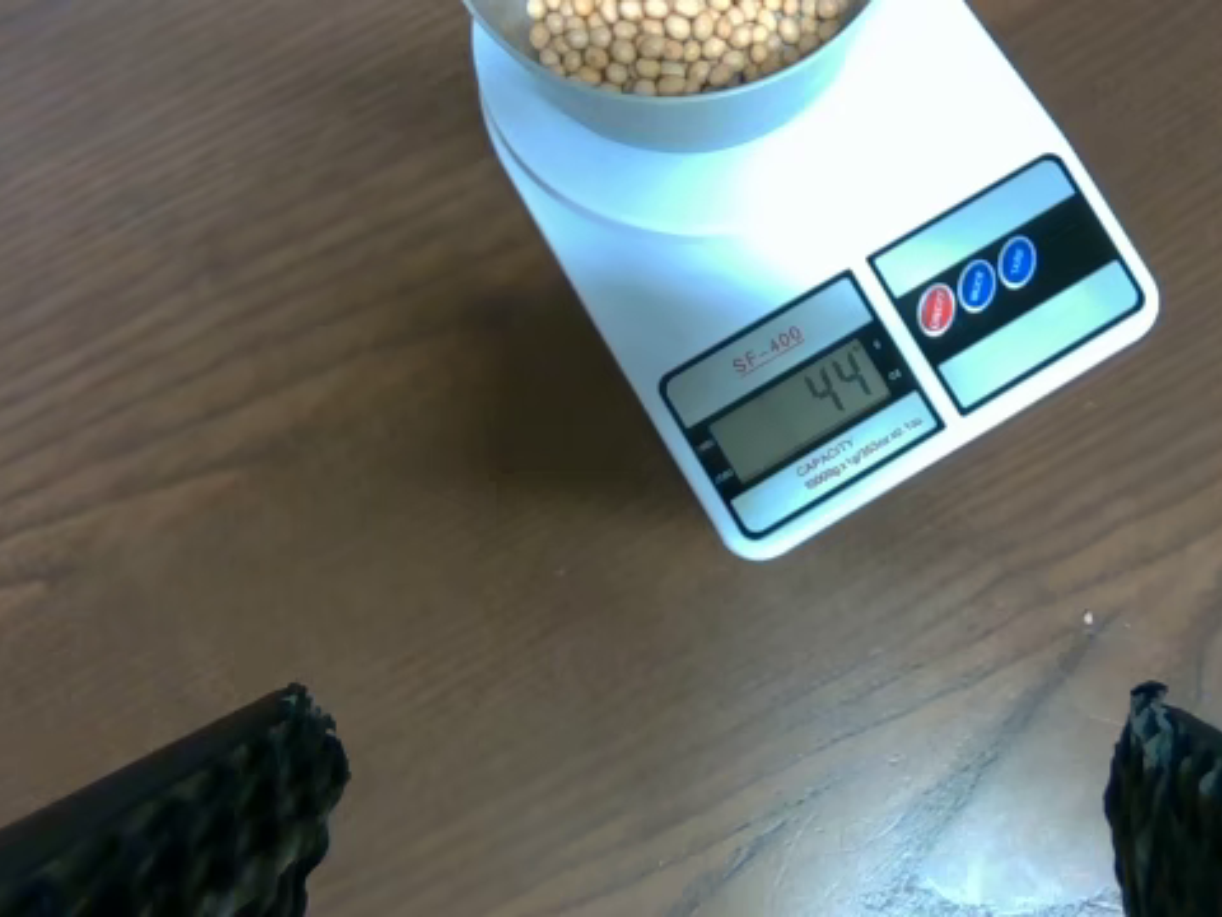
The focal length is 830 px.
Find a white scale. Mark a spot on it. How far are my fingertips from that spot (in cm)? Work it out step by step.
Where the fingertips would meet: pixel (720, 752), depth ≈ 9.5 cm
White scale: pixel (856, 278), depth ≈ 24.6 cm
Ahead = object depth - fingertip depth = 24.6 - 9.5 = 15.1 cm
Right of the fingertips ≈ 3.9 cm
Down from the fingertips ≈ -8.8 cm
Distance = √(ahead² + right² + down²) = √(15.1² + 3.9² + (-8.8)²) = 17.9 cm
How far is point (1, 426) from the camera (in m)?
0.27
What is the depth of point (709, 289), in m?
0.25
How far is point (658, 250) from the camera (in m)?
0.25
